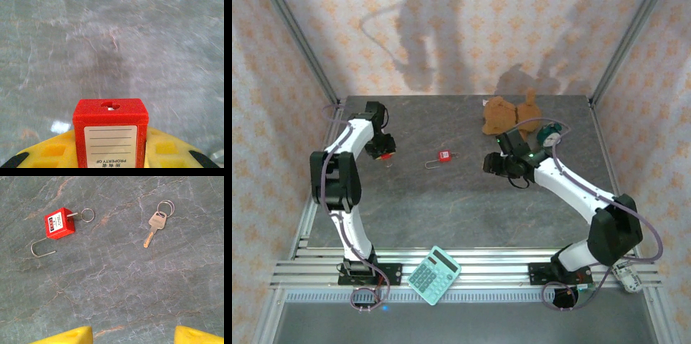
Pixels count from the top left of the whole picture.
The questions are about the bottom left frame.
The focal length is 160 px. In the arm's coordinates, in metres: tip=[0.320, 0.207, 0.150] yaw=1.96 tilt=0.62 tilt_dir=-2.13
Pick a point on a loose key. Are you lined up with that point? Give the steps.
Loose key: pixel (156, 225)
Where the gripper would land if lowered straight down: (170, 303)
Gap right in the picture: about -0.018 m
Gap up in the picture: about 0.106 m
Picture right, in the arm's axes = (cos(yaw), sin(yaw)) = (cos(1.96), sin(1.96)) = (-0.379, 0.925)
Picture up, in the arm's axes = (-sin(yaw), cos(yaw)) = (-0.925, -0.379)
Move = gap right * picture right + gap up * picture up = -0.018 * (-0.379, 0.925) + 0.106 * (-0.925, -0.379) = (-0.091, -0.057) m
Goal = tip + move = (0.320, 0.207) + (-0.091, -0.057) = (0.229, 0.150) m
Length of the move = sqrt((-0.091)^2 + (-0.057)^2) = 0.107 m
Lined up (within 0.02 m)? 0.107 >= 0.02, so no
